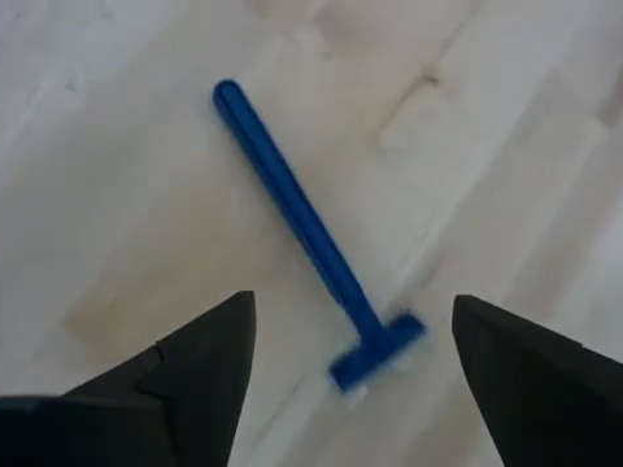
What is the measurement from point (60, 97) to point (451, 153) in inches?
5.80

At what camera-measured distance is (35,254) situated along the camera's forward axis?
12.9cm

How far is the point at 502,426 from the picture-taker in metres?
0.083

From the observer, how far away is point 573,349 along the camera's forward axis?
0.073 metres

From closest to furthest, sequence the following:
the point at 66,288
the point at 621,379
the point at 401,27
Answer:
the point at 621,379 → the point at 66,288 → the point at 401,27

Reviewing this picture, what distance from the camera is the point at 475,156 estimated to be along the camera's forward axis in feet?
0.607

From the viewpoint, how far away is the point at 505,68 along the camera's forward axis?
0.627ft

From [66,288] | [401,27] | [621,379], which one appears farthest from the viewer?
[401,27]

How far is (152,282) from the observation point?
0.141 m

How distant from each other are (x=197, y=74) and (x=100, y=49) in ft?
0.100

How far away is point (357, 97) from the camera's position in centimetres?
16.6

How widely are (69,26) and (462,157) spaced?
154 millimetres

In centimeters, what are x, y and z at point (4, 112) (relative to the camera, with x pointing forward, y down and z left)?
(12.7, -3.6, 9.2)

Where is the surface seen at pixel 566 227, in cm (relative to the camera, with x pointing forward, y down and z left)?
(20.0, -0.3, -12.3)

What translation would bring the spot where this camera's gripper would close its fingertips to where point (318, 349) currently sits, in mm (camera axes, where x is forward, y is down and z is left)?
(50, 24, 9)

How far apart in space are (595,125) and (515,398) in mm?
186

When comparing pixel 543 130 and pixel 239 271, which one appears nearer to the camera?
pixel 239 271

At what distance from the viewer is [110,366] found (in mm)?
136

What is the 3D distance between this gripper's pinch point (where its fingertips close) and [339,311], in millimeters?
54

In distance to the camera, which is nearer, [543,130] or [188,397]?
[188,397]

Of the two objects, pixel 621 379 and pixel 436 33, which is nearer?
pixel 621 379

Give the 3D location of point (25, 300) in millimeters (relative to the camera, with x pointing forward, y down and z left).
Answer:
(128, 20, 87)

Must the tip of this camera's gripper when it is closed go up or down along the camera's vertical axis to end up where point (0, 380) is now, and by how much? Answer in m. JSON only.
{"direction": "down", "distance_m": 0.024}

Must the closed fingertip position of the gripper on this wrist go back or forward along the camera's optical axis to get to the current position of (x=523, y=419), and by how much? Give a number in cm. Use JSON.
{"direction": "back", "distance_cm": 3.3}

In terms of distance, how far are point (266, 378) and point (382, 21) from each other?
147 millimetres

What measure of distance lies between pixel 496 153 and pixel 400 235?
0.203 feet

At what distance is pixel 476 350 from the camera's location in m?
0.093
